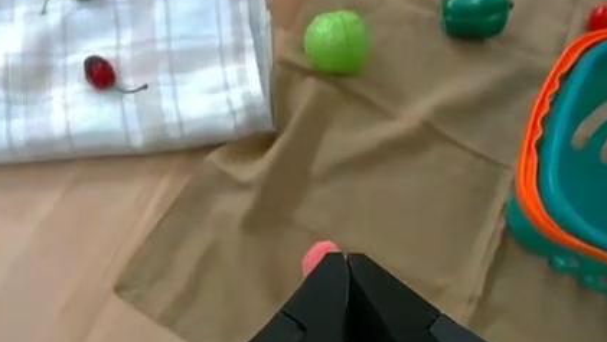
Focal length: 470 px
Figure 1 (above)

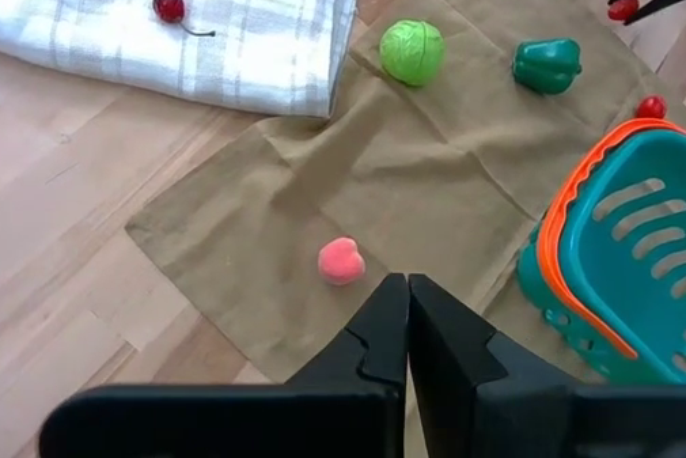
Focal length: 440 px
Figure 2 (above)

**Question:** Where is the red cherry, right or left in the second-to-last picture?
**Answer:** right

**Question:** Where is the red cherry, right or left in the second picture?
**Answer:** left

